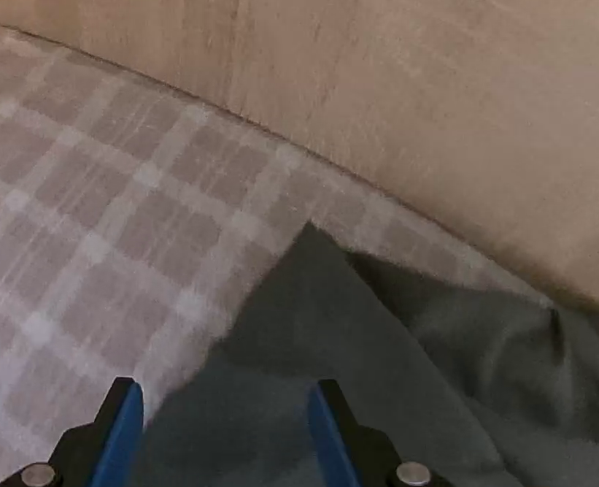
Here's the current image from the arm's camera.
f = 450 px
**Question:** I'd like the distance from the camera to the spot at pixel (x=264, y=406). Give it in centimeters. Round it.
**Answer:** 15

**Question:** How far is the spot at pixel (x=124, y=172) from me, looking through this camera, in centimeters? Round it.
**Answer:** 17

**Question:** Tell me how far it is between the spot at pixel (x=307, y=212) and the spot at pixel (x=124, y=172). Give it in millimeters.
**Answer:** 75

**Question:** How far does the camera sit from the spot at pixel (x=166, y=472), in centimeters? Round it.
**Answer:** 13

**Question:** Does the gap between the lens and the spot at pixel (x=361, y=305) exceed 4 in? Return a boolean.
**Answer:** True

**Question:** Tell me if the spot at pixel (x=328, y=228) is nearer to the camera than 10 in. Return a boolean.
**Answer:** True

